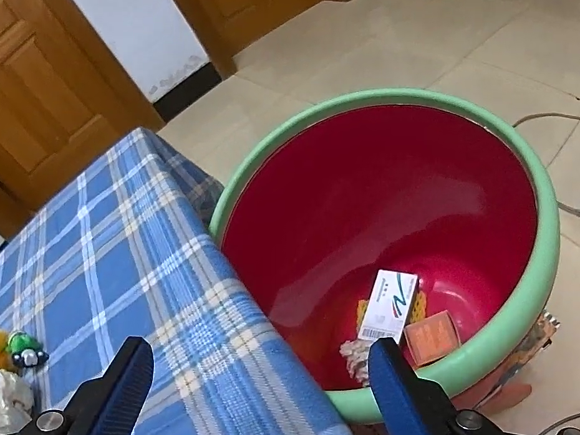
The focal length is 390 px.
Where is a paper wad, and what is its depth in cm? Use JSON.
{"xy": [354, 356], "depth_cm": 38.8}
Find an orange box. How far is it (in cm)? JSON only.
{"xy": [432, 337], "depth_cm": 34.6}
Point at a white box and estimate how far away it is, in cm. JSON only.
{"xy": [391, 303], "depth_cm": 41.0}
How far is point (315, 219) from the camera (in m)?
0.362
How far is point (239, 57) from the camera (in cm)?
188.2
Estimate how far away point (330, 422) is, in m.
0.147
